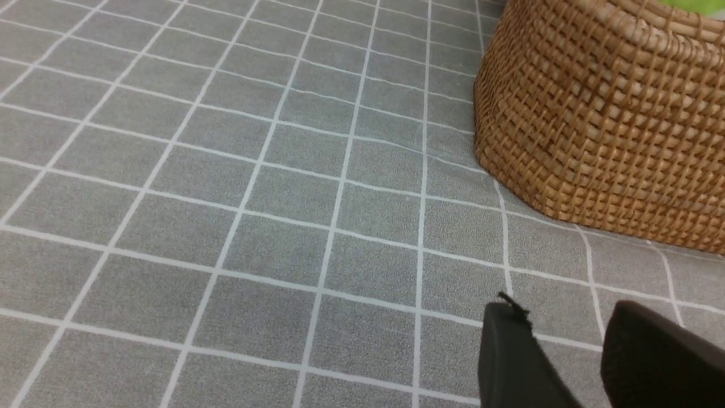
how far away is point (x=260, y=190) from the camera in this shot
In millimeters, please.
Around 276 millimeters.
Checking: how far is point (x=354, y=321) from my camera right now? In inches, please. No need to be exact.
Around 9 inches.
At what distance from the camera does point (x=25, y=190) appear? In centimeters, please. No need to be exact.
Around 24 centimeters.
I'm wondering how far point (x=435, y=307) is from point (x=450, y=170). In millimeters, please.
Around 106 millimeters.
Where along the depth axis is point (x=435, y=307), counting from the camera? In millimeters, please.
Around 247 millimeters.
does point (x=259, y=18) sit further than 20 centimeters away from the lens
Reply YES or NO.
YES.
